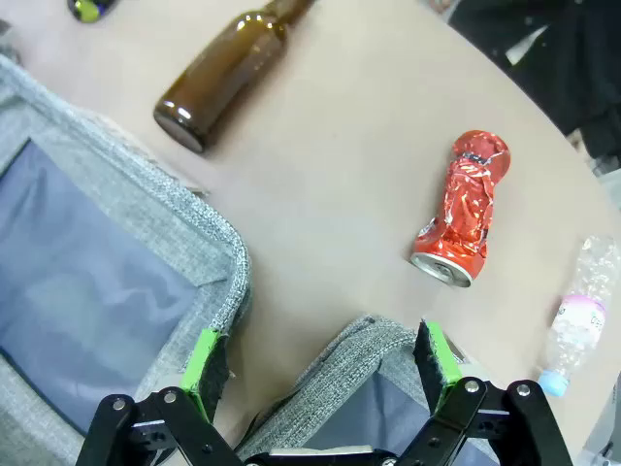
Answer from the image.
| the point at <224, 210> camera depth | 26 centimetres |
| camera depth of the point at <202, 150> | 25 centimetres |
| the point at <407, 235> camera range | 28 centimetres |
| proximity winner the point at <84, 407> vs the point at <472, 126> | the point at <84, 407> |
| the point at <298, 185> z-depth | 27 centimetres |
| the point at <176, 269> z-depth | 24 centimetres |
